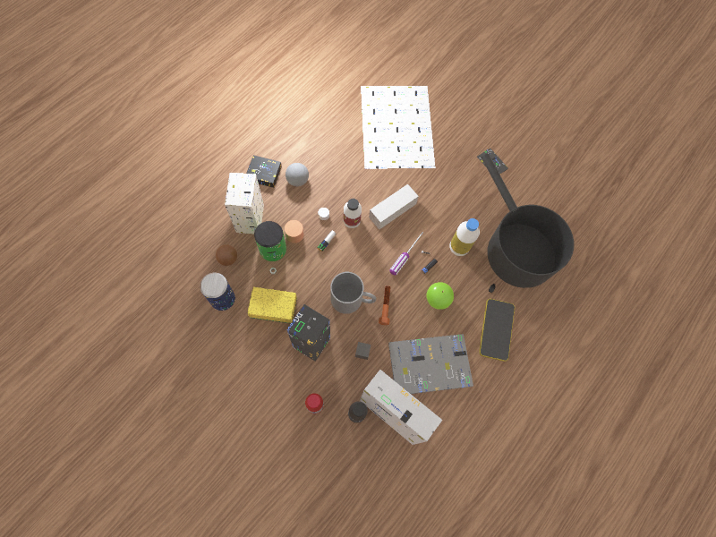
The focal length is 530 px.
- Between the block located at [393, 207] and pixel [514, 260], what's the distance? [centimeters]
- Approx. 37 centimeters.
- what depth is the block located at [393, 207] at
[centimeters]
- Approx. 147 centimeters.
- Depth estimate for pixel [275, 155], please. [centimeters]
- Approx. 157 centimeters.
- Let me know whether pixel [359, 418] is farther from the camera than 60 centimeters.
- Yes.
